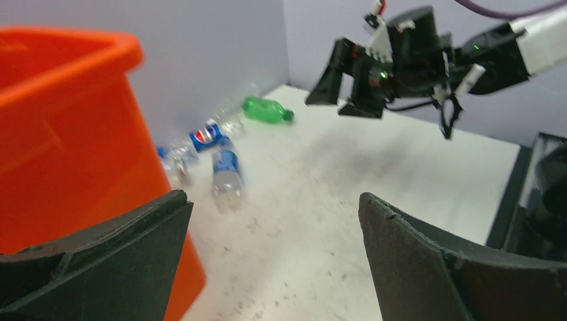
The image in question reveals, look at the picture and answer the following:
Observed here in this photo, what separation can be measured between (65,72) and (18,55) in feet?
0.84

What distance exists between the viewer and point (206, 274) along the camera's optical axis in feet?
1.60

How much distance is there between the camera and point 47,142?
0.670 feet

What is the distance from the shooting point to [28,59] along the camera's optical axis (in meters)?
0.37

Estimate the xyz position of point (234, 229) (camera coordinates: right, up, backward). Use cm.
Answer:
(-9.2, -12.5, -55.8)

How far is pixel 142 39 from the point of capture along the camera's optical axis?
627 mm

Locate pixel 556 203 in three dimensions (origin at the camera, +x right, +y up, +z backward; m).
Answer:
(0.386, -0.055, -0.401)

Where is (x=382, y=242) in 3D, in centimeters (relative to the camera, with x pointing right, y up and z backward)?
(3.9, -3.0, -11.1)

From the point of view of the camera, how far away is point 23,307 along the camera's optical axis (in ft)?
0.19

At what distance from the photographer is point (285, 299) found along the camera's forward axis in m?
0.44

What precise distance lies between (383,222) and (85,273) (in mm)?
97

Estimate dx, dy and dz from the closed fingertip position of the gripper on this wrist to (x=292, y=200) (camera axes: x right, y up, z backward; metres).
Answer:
(0.027, -0.058, -0.450)

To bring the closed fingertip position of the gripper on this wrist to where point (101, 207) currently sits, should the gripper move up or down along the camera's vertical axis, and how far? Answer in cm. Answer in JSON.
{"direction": "down", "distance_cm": 2.4}

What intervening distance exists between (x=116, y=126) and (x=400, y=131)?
26.09 inches

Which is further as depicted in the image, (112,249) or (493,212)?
(493,212)

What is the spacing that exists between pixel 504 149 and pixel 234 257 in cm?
63.5

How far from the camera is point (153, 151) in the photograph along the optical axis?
12.15 inches

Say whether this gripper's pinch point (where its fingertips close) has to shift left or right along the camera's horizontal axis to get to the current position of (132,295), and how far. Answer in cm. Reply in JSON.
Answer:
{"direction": "left", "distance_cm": 4.4}

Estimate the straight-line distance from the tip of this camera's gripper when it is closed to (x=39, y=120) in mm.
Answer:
172

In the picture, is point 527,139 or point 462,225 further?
point 527,139

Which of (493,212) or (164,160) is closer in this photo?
(493,212)

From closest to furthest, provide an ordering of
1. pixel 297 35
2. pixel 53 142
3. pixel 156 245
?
pixel 156 245 < pixel 53 142 < pixel 297 35

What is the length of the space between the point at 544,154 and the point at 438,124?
234mm

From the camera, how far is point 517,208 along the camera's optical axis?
514 millimetres

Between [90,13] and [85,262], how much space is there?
2.118 ft

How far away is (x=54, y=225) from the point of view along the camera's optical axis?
0.771 ft

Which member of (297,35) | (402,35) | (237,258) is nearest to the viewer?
(402,35)
